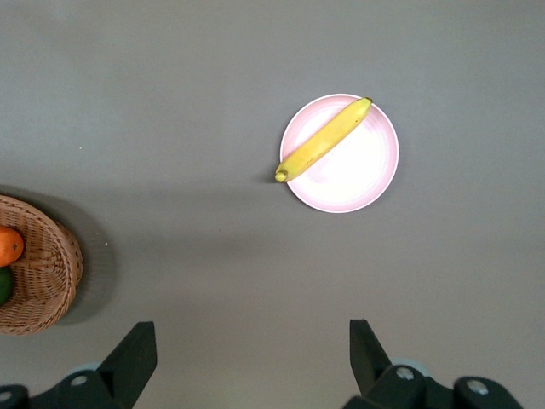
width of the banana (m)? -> 0.037 m
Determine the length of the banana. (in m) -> 0.191 m
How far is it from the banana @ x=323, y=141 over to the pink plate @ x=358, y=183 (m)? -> 0.105 m
